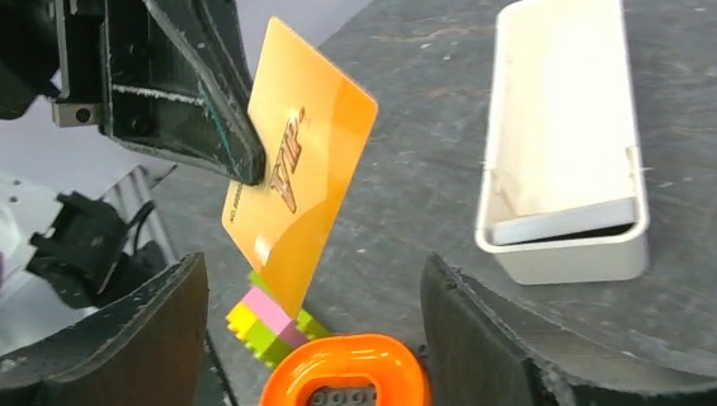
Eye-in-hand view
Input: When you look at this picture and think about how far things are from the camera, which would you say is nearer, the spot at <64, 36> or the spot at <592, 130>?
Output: the spot at <64, 36>
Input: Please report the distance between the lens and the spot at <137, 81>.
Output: 21.5 cm
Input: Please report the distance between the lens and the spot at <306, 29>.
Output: 85.5 cm
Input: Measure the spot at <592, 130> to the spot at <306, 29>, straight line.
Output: 52.9 cm
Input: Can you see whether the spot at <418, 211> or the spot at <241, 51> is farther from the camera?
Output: the spot at <418, 211>
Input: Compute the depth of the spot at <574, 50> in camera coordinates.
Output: 49.4 cm
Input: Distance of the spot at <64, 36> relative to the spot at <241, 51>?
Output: 7.6 cm
